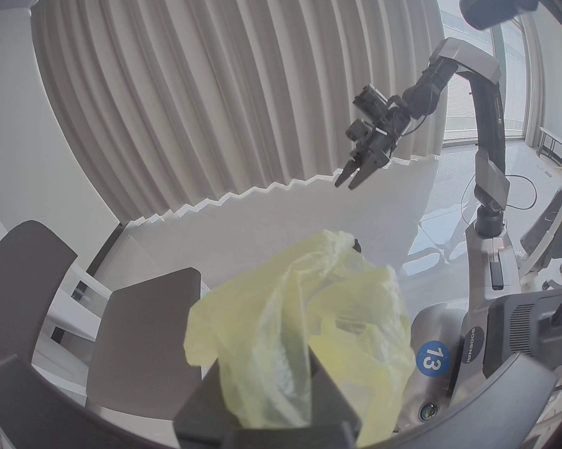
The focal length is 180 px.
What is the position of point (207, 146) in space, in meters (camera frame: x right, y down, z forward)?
(-0.580, -0.621, 1.295)

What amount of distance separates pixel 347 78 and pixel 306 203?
3.092 feet

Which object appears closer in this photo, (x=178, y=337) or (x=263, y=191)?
(x=178, y=337)

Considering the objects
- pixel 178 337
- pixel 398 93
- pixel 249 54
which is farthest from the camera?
pixel 398 93

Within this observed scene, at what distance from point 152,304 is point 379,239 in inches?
41.49

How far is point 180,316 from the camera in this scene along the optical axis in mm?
367

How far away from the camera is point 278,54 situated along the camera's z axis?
87.4cm

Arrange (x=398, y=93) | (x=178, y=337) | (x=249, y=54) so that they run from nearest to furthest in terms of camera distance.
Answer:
(x=178, y=337)
(x=249, y=54)
(x=398, y=93)

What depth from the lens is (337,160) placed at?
146.4 centimetres

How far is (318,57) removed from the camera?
2.979 feet

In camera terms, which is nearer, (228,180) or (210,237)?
(210,237)

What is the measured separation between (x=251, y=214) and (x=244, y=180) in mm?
356

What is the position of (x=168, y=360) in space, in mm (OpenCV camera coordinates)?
(-227, 293, 288)

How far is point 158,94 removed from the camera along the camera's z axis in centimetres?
97.2

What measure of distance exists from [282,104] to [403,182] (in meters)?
1.084

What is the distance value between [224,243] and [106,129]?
55.77 inches

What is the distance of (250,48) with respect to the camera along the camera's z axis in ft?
2.721

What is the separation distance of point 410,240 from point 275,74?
4.325ft

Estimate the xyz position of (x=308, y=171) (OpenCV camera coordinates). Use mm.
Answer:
(239, -442, 1493)

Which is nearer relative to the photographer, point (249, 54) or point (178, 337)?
point (178, 337)

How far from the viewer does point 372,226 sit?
1.033m

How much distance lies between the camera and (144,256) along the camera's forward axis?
1237 millimetres

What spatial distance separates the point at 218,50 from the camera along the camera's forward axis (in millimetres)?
828
